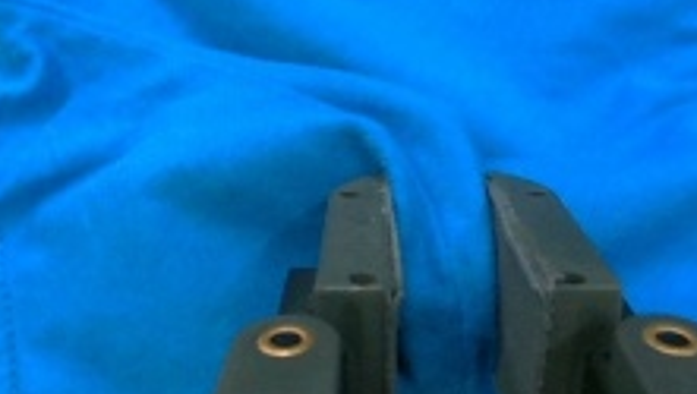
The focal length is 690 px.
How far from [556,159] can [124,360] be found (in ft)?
0.26

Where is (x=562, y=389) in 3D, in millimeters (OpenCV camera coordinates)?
(23, 21, 74)

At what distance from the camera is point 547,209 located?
9.1 centimetres

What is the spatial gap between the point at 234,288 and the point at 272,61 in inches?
2.00

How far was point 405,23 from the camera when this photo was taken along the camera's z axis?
14.6cm

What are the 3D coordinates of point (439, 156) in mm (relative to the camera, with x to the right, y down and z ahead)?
(15, -7, 111)

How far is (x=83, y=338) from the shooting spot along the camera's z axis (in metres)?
0.10

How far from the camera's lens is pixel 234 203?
110 mm

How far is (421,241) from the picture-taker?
0.321 feet

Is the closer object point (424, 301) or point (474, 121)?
point (424, 301)

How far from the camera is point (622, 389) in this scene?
64 mm

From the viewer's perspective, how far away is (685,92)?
0.434 feet

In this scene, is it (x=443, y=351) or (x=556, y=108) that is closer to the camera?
(x=443, y=351)

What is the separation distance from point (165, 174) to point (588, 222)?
0.07 meters

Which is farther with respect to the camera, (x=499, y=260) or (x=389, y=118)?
(x=389, y=118)

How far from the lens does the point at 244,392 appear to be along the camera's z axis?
0.06 meters

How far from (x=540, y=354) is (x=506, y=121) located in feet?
0.21

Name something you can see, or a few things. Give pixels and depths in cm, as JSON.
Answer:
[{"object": "blue garment", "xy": [345, 11], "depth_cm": 14.5}]
